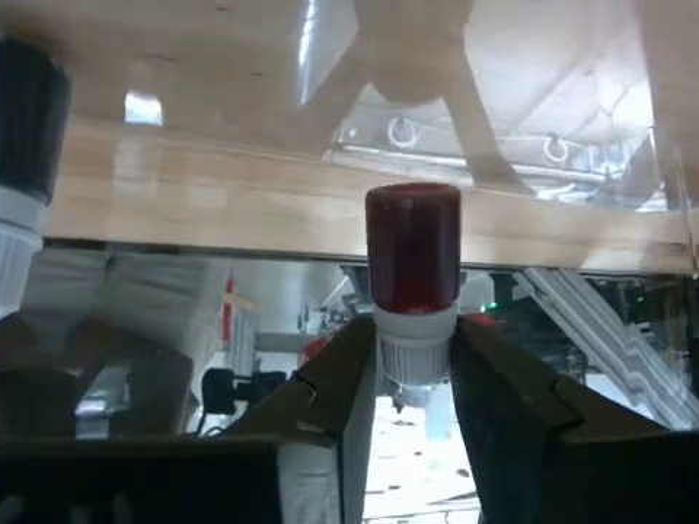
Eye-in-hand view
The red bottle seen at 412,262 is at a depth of 0.086 meters.
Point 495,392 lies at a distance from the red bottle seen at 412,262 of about 0.027 meters.
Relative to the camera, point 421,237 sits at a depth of 0.085 meters.
